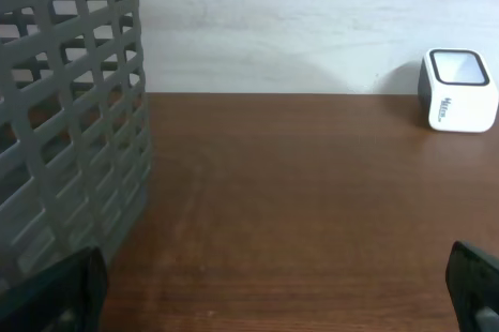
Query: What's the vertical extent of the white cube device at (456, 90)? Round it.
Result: 9 centimeters
